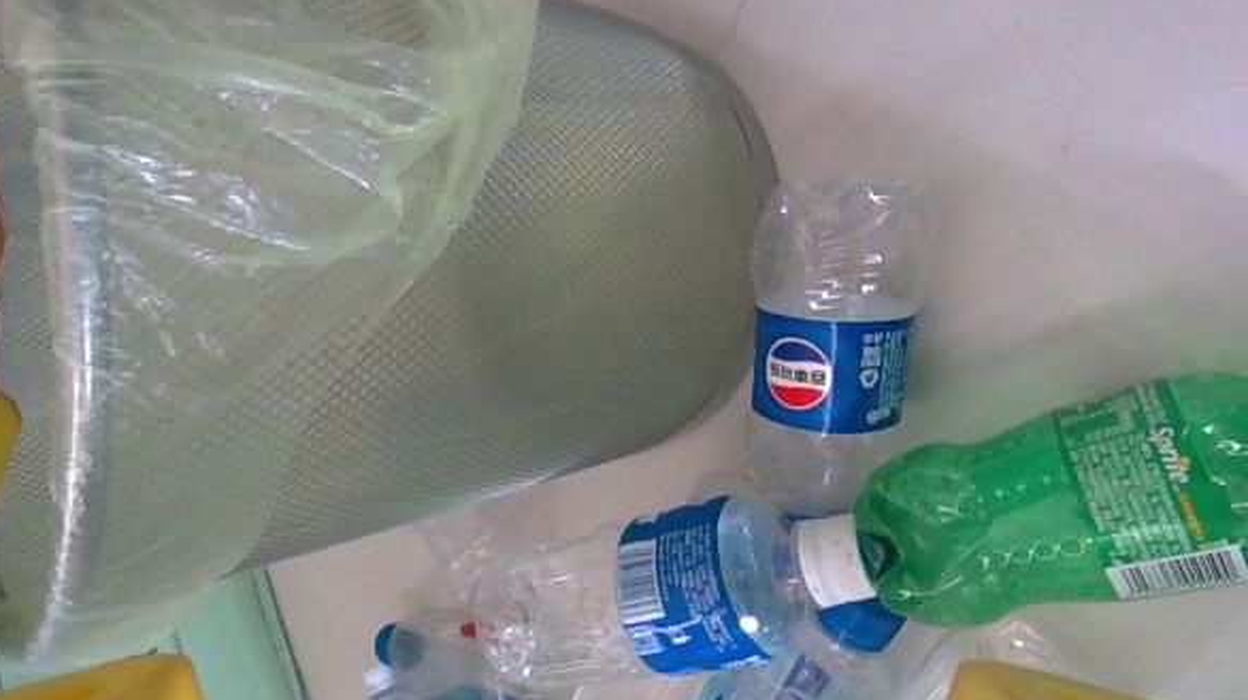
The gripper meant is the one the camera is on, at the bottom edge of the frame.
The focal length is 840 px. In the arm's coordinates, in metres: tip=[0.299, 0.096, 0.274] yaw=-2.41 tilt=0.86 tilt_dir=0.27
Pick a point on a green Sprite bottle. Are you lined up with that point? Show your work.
Green Sprite bottle: at (1057, 518)
Going straight down, the gripper lands at: (1099, 461)
Gap right in the picture ≈ -0.009 m
Gap up in the picture ≈ -0.017 m
Picture right, in the arm's axes = (cos(yaw), sin(yaw)) = (cos(-2.41), sin(-2.41)) = (-0.744, -0.668)
Picture up, in the arm's axes = (-sin(yaw), cos(yaw)) = (0.668, -0.744)
Move = gap right · picture right + gap up · picture up = -0.009 · (-0.744, -0.668) + (-0.017) · (0.668, -0.744) = (-0.005, 0.019) m
Target = tip + move = (0.299, 0.096) + (-0.005, 0.019) = (0.294, 0.115) m
Length of the move = √((-0.005)² + 0.019²) = 0.01965 m
Lined up (within 0.02 m)? 0.01965 < 0.02, so yes
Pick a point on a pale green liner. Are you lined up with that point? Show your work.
Pale green liner: at (248, 60)
Going straight down, the gripper lands at: (1099, 461)
Gap right in the picture ≈ -0.109 m
Gap up in the picture ≈ 0.093 m
Picture right, in the arm's axes = (cos(yaw), sin(yaw)) = (cos(-2.41), sin(-2.41)) = (-0.744, -0.668)
Picture up, in the arm's axes = (-sin(yaw), cos(yaw)) = (0.668, -0.744)
Move = gap right · picture right + gap up · picture up = -0.109 · (-0.744, -0.668) + 0.093 · (0.668, -0.744) = (0.143, 0.004) m
Target = tip + move = (0.299, 0.096) + (0.143, 0.004) = (0.442, 0.100) m
Length of the move = √(0.143² + 0.004²) = 0.143 m
Lined up (within 0.02 m)? 0.143 ≥ 0.02, so no
